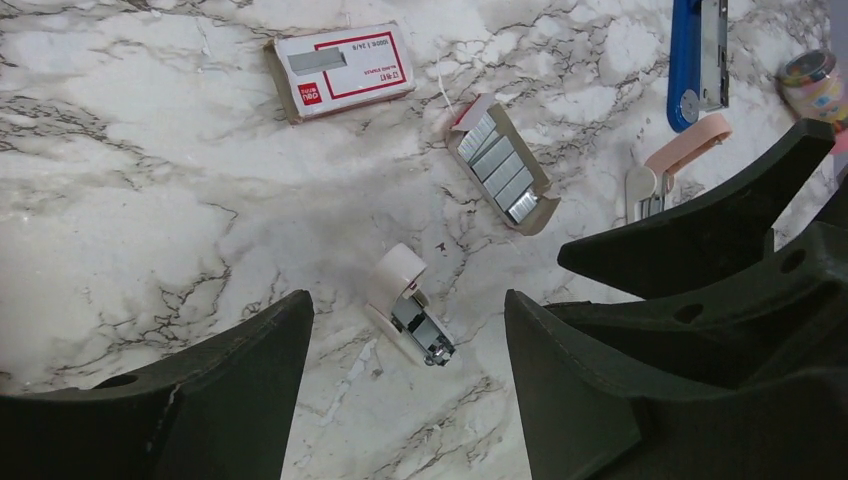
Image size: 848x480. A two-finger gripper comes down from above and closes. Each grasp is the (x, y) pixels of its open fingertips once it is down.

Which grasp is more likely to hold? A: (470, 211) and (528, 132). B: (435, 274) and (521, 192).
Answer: A

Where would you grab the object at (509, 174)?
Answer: [[468, 200], [525, 134]]

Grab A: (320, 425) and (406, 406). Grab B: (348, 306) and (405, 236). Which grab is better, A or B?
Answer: B

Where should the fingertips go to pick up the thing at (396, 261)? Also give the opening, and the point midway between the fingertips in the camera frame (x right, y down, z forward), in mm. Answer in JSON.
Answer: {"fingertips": [[330, 284], [422, 279]], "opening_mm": 48, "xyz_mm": [-23, 18, 209]}

